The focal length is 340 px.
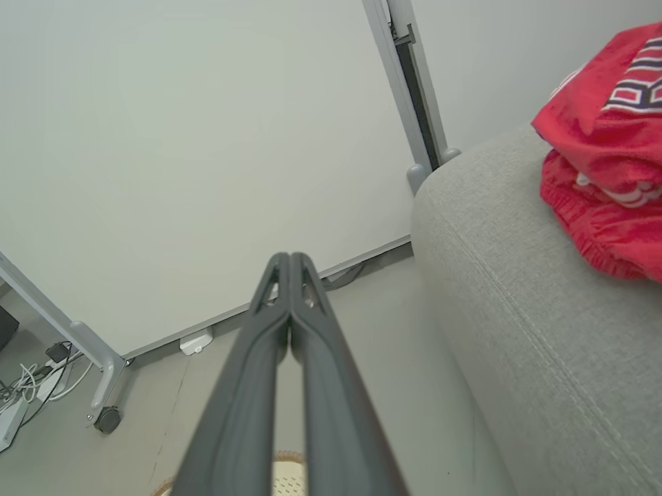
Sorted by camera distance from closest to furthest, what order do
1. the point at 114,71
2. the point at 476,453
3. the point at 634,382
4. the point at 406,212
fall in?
the point at 634,382, the point at 476,453, the point at 114,71, the point at 406,212

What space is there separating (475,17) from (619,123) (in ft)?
1.79

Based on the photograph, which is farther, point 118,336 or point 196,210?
point 118,336

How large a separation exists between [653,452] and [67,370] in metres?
1.55

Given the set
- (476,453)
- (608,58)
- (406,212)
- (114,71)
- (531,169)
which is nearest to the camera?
(608,58)

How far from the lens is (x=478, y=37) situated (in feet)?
2.12

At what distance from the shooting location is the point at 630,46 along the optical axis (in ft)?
0.81

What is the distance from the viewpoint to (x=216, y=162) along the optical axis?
69.1 centimetres

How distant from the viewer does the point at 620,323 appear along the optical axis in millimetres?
215

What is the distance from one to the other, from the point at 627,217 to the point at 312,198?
603 mm

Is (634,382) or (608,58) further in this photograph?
(608,58)

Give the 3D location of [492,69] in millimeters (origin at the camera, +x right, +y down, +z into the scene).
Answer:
(311, -348, 679)

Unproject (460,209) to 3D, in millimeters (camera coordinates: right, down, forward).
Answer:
(141, -42, 388)

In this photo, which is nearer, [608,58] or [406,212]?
[608,58]

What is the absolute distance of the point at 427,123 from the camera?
728 mm

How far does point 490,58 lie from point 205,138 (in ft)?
1.90

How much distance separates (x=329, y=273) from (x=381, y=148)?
329mm

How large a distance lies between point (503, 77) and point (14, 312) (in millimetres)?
3019

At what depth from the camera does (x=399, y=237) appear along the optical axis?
2.793ft

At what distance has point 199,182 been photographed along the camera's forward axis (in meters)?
0.71

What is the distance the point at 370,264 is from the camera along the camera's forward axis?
37.42 inches

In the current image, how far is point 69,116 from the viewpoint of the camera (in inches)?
23.52

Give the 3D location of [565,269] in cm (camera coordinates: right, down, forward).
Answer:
(16.9, 1.6, 26.0)
